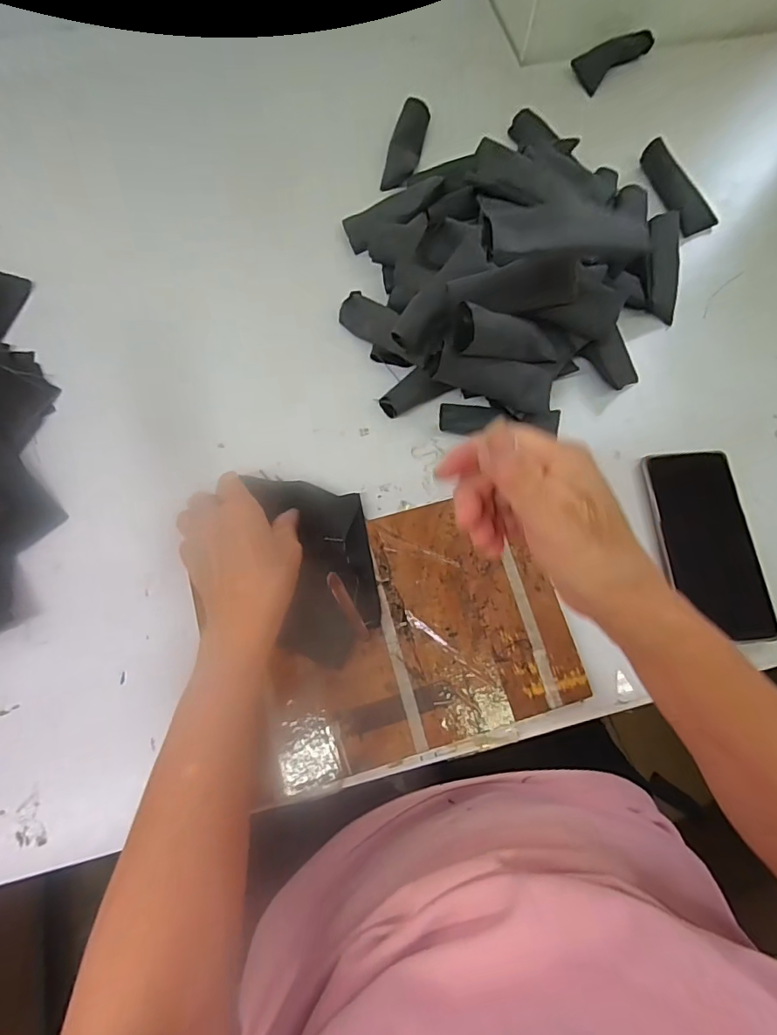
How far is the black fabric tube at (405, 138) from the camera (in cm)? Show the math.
Edge pixels: (416, 97), (394, 189)
Real size ≈ 9.8 cm
Apparent size = sqrt((416 - 394)^2 + (189 - 97)^2) = 95 px
Focal length ≈ 490 px
Depth = focal length * real size / apparent size = 490 * 9.8 / 95 = 50.5 cm
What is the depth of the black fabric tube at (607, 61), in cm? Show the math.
Edge pixels: (579, 84), (649, 30)
Real size ≈ 10.1 cm
Apparent size = sqrt((649 - 579)^2 + (84 - 30)^2) = 88 px
Depth = focal length * real size / apparent size = 490 * 10.1 / 88 = 56.2 cm
